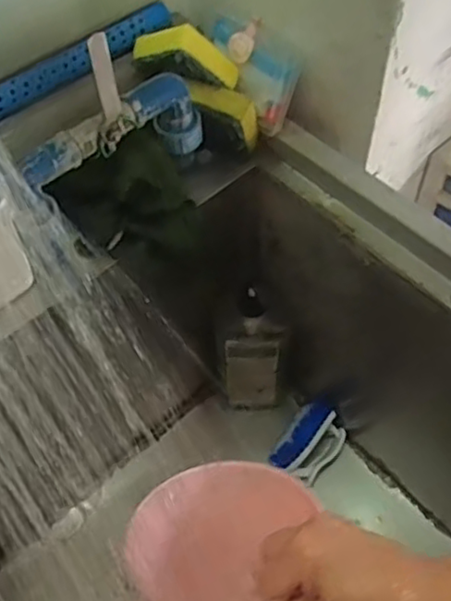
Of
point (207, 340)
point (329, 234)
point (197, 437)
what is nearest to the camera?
point (329, 234)

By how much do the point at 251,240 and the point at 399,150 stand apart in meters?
0.188

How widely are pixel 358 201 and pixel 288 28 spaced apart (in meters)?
0.172

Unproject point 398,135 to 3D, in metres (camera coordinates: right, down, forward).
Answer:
(0.175, -0.167, 0.668)

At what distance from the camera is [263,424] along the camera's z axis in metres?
1.099

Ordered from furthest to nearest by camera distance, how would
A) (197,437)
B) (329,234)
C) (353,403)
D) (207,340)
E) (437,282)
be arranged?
1. (197,437)
2. (353,403)
3. (207,340)
4. (329,234)
5. (437,282)

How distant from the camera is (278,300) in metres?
0.825

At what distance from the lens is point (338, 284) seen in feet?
2.272

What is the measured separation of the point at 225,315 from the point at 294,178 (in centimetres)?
20.9

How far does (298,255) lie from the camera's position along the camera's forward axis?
71.7 centimetres

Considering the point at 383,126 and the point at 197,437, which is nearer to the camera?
the point at 383,126

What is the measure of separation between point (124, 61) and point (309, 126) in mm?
195

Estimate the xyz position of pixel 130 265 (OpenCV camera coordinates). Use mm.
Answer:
(-90, -33, 627)

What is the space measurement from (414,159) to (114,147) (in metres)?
0.358

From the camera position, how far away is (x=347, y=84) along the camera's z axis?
602 mm

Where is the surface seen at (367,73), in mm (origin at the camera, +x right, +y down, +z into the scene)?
(123, -198, 576)

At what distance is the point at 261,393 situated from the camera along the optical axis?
90.4 centimetres

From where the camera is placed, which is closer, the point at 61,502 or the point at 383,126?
the point at 383,126

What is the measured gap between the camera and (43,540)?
82.9 cm

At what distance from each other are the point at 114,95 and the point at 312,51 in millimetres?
207

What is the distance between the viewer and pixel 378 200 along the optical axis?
605mm

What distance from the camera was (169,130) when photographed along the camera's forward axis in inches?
24.13

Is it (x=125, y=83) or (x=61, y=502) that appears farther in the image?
(x=61, y=502)
